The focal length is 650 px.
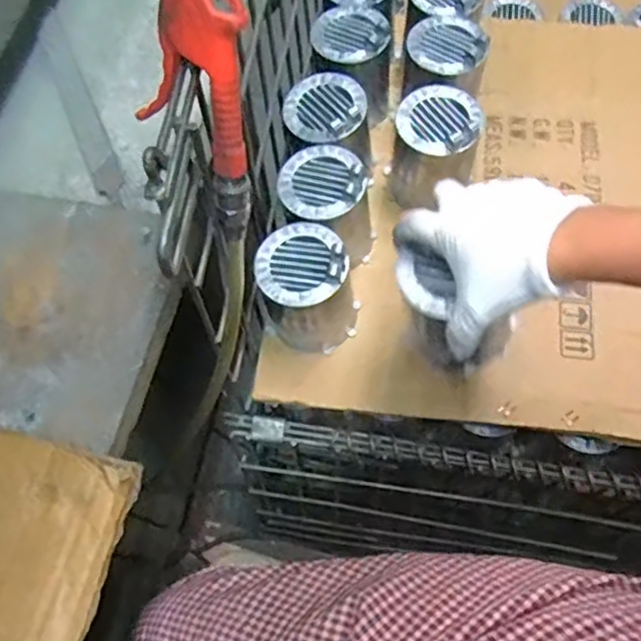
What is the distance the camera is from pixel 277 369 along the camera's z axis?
67.2 cm

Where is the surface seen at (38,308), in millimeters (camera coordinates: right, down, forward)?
(-187, -8, 430)

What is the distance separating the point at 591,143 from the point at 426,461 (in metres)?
0.421

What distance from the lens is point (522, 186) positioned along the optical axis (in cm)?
46.2

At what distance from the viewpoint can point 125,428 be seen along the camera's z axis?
40.0 cm

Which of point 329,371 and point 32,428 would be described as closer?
point 32,428

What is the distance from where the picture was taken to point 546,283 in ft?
1.341

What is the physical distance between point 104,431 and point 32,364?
68 mm

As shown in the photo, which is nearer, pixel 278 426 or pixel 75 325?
pixel 75 325

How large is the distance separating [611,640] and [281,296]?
358 mm

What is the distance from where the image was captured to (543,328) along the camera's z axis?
0.669 meters

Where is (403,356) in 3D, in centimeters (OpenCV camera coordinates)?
(8.6, 3.7, 67.6)

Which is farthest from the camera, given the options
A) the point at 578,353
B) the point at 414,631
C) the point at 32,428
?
the point at 578,353

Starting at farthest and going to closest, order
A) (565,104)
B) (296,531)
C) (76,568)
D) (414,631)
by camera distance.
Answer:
(296,531), (565,104), (414,631), (76,568)

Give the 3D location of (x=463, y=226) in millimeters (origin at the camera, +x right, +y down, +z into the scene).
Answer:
(99, -65, 451)

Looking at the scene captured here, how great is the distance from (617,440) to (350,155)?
377 mm

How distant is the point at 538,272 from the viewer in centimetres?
40.9

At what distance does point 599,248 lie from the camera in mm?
392

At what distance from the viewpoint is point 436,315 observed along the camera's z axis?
483 millimetres

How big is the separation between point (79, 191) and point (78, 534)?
304 millimetres

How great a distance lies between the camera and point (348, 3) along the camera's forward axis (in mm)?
736

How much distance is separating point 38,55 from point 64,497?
45.0 centimetres

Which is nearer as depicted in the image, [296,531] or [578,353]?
[578,353]
